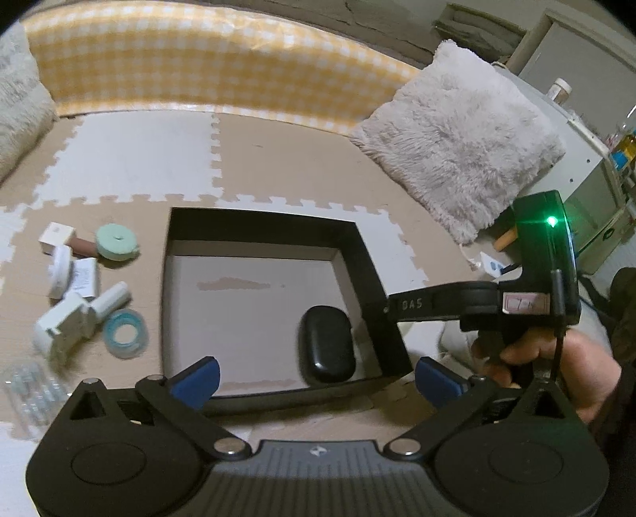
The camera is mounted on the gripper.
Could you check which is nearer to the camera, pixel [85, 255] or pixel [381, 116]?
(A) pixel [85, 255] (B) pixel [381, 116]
(A) pixel [85, 255]

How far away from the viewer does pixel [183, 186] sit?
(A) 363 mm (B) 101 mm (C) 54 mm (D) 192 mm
(A) 363 mm

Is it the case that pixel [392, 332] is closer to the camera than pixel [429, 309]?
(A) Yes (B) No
(B) No

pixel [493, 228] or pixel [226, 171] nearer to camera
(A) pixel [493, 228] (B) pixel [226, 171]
(B) pixel [226, 171]

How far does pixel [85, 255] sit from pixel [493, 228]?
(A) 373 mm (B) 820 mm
(B) 820 mm

